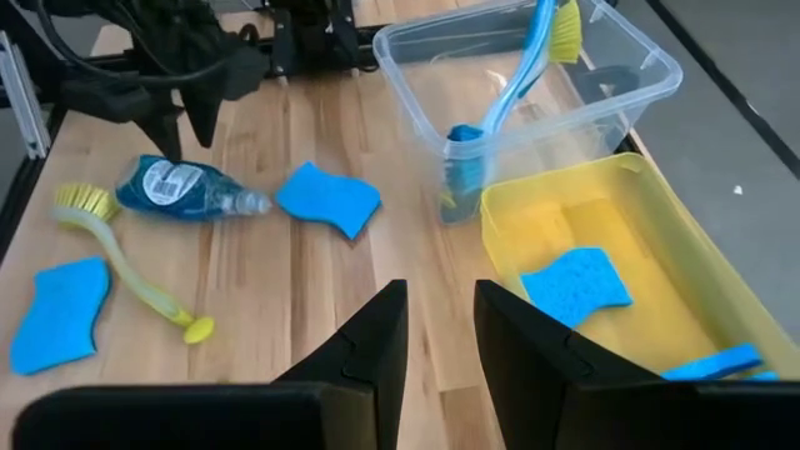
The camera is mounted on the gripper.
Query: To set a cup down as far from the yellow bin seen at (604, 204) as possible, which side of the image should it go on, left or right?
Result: left
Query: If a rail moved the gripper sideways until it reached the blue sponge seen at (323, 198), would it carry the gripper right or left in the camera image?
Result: left
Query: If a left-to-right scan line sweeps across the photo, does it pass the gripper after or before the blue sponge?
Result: after
